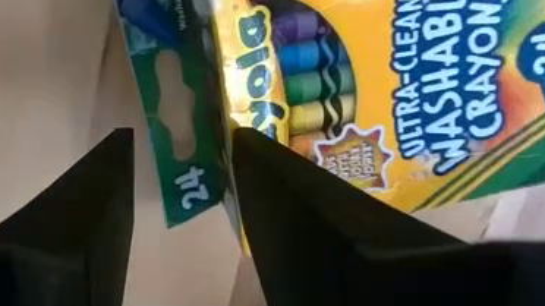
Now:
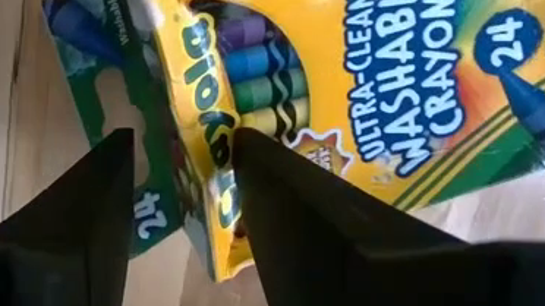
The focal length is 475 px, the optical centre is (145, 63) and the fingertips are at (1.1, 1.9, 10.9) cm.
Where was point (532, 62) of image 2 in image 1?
out of view
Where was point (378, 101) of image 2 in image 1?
[422, 102]
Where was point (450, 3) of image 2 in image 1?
[496, 11]
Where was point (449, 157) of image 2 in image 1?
[485, 158]
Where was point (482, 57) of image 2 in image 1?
[525, 65]
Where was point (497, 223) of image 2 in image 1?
[543, 221]
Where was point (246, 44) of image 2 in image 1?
[299, 38]
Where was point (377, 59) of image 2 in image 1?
[422, 61]
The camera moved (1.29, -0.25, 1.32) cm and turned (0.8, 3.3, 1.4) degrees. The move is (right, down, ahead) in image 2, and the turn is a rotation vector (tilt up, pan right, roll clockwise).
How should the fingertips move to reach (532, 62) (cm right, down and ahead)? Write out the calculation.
Match in image 1: out of view, so can't triangulate
Depth ≈ 11.4 cm
Right of the camera = (x − centre x) × depth / focal length = (532 − 145) × 11.4 / 475 = 9.3 cm
Down from the camera = (y − centre y) × depth / focal length = (62 − 63) × 11.4 / 475 = 0.0 cm
Offset = (right, down, depth) − fingertips = (9.3, 0.0, 11.4) − (1.1, 1.9, 10.9) = (8.2, -1.9, 0.5) cm
Between the fingers? no
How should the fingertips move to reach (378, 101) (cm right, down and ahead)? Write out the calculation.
Match in image 1: (422, 102)
Lens distortion: too large to triangulate
Depth ≈ 10.9 cm
Right of the camera = (x − centre x) × depth / focal length = (378 − 145) × 10.9 / 475 = 5.3 cm
Down from the camera = (y − centre y) × depth / focal length = (101 − 63) × 10.9 / 475 = 0.9 cm
Offset = (right, down, depth) − fingertips = (5.3, 0.9, 10.9) − (1.1, 1.9, 10.9) = (4.2, -1.0, 0.0) cm
Between the fingers? maybe
